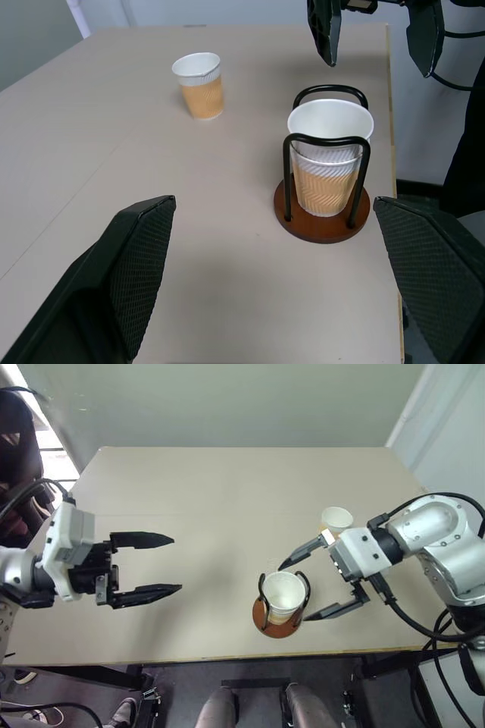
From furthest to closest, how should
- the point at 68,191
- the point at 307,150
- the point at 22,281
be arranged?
the point at 68,191 > the point at 22,281 > the point at 307,150

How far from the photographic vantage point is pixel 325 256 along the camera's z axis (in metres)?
0.290

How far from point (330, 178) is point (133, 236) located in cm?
21.1

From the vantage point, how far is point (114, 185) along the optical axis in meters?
0.395

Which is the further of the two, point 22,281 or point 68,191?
point 68,191

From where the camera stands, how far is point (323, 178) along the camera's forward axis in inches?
10.13

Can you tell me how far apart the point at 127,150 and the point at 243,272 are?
0.268 meters

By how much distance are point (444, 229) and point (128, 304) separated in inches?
3.01

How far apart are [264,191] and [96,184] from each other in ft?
0.750

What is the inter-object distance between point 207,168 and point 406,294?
328 millimetres

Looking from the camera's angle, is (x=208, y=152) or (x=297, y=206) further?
(x=208, y=152)

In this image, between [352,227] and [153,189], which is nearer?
[352,227]

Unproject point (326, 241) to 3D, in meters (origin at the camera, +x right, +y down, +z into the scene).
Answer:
(0.081, 0.057, 0.292)

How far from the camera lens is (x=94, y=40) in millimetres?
819

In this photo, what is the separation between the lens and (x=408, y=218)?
0.083 m

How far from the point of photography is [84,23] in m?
0.973

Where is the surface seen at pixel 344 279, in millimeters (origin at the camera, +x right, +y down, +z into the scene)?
(93, 88, 272)

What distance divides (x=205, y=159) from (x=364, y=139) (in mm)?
231

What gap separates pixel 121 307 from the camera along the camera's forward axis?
2.55 inches

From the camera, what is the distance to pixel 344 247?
0.295 meters

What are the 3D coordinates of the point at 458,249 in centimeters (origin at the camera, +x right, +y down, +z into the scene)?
(4.7, 1.5, 6.5)

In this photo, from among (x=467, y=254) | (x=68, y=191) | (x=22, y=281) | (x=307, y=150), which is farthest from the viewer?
(x=68, y=191)

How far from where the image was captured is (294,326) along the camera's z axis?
9.82 inches
